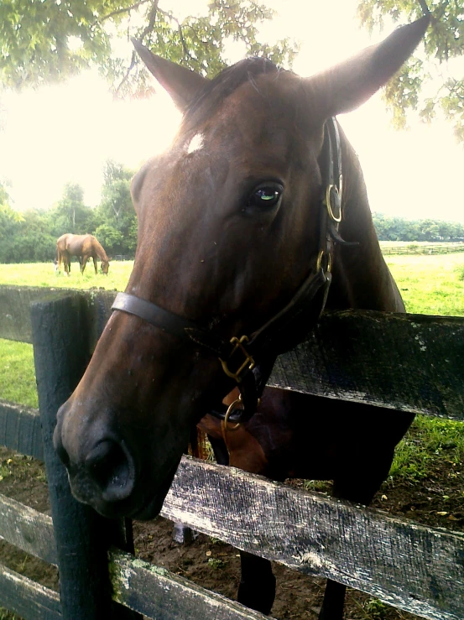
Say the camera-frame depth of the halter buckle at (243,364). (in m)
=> 0.720 m
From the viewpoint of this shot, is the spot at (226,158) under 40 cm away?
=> No
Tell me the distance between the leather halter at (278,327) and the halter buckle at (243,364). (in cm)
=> 6.9 cm
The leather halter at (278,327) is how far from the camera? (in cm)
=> 73.1 cm
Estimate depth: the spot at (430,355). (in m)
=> 0.648 m
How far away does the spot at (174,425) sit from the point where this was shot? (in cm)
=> 68.2 cm
